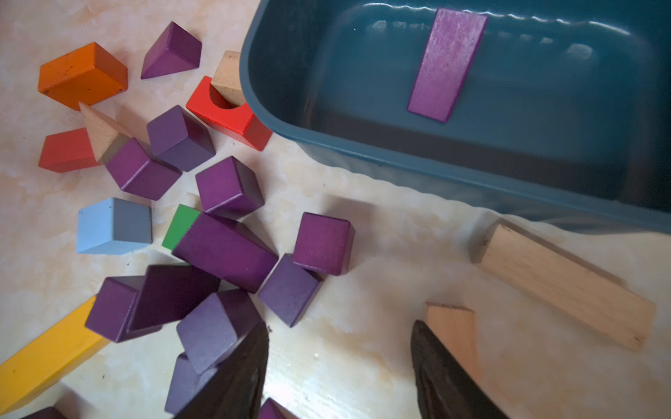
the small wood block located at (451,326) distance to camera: 12.6 cm
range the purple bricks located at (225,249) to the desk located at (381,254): 10.1 cm
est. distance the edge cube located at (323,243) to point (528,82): 17.4 cm
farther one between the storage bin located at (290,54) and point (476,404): The storage bin located at (290,54)
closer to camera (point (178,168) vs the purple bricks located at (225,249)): The purple bricks located at (225,249)
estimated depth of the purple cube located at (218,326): 13.3 cm
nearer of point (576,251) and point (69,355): Point (576,251)
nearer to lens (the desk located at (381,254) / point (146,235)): The desk located at (381,254)
